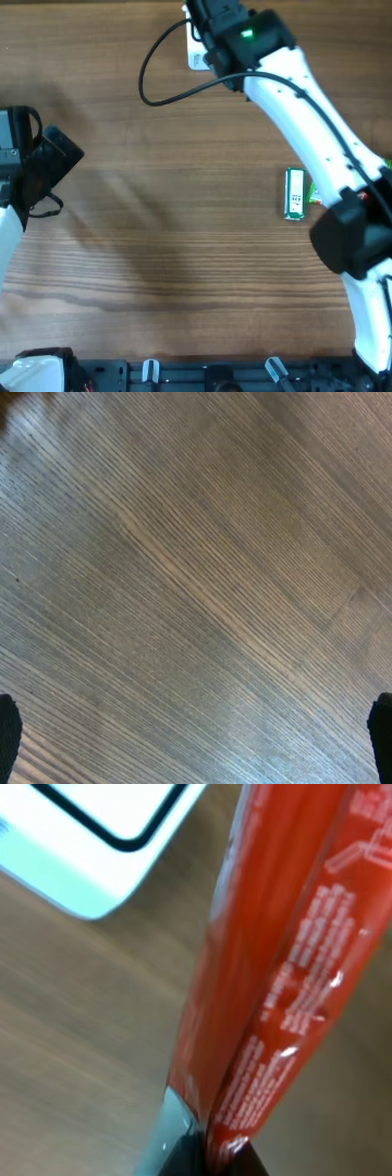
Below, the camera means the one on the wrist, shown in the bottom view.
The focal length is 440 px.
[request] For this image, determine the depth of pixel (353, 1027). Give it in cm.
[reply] Depth: 40 cm.
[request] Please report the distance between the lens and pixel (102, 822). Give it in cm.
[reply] Pixel (102, 822) sits about 21 cm away.
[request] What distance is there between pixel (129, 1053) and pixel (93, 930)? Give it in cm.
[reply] I get 8 cm.
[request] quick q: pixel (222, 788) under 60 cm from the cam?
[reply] yes
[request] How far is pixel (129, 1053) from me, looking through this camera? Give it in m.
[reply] About 0.29 m from the camera.
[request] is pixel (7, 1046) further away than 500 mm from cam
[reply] no
